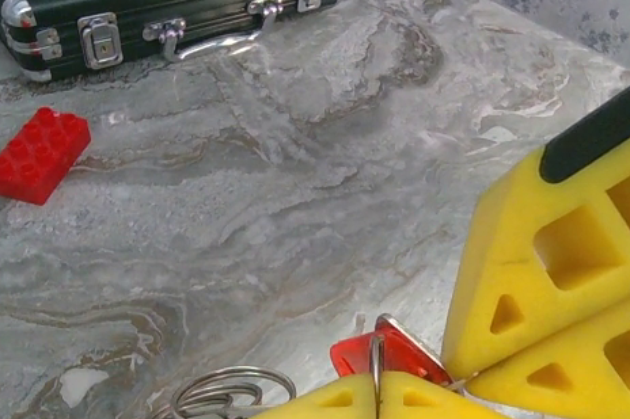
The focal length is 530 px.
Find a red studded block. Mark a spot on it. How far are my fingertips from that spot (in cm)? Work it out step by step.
Where the fingertips would meet: at (373, 404), depth ≈ 9.3 cm
Red studded block: at (26, 172), depth ≈ 31.2 cm
Forward = object depth - fingertip depth = 31.2 - 9.3 = 21.9 cm
Right of the fingertips ≈ -20.3 cm
Down from the fingertips ≈ -5.4 cm
Total distance = √(forward² + right² + down²) = √(21.9² + (-20.3)² + (-5.4)²) = 30.3 cm
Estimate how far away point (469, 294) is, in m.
0.087
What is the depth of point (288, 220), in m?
0.359
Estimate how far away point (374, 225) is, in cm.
37.2
